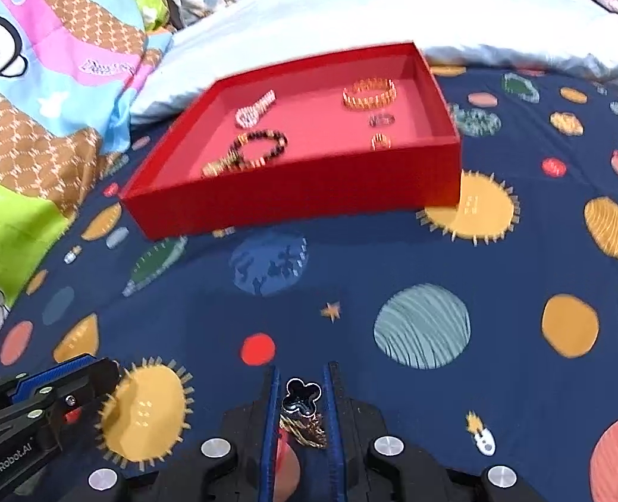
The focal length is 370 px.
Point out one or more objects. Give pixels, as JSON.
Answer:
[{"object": "black clover pendant", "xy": [301, 392]}]

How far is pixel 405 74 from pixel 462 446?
382 mm

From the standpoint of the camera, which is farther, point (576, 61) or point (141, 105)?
point (141, 105)

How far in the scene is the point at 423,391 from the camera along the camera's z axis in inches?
6.08

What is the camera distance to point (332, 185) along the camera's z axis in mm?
227

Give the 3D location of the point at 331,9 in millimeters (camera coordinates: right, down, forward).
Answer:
(48, -499, 639)

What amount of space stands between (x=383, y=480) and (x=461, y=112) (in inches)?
12.98

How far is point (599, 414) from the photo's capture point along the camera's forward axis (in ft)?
0.385

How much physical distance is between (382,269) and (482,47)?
0.350 m

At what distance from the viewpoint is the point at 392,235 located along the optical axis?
0.733 feet

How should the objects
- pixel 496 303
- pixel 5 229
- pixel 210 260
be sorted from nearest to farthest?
pixel 496 303 → pixel 210 260 → pixel 5 229

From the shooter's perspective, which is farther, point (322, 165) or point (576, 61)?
point (576, 61)

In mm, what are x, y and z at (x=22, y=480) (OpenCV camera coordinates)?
(-97, 74, 77)

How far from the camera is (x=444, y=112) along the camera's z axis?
23.1 centimetres

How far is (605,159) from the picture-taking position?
229 mm

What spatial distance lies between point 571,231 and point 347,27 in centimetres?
46.4

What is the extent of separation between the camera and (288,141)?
34.0 cm

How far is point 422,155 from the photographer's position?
0.202 meters
